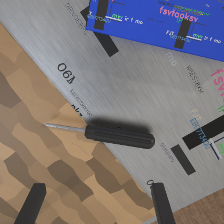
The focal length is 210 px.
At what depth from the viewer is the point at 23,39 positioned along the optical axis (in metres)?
0.188

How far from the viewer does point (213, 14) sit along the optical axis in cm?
13.2

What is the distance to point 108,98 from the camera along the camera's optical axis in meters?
0.212

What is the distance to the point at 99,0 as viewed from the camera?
0.421 feet

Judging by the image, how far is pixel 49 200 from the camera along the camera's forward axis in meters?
0.263

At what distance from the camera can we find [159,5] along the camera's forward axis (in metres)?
0.130

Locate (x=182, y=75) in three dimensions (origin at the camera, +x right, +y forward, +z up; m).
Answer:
(0.070, 0.203, 0.036)

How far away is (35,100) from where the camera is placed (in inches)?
8.27

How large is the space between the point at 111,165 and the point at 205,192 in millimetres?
127

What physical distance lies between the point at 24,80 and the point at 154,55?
0.418ft

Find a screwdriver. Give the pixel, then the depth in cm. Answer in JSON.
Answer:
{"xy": [113, 135], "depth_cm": 20.9}

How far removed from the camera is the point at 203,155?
24.2cm

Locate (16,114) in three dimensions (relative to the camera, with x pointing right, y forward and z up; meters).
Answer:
(-0.098, 0.216, -0.002)

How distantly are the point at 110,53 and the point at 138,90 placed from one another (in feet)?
0.151

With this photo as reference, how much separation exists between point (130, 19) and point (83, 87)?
0.091 metres

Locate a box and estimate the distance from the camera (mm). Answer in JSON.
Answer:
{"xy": [184, 4], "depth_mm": 130}
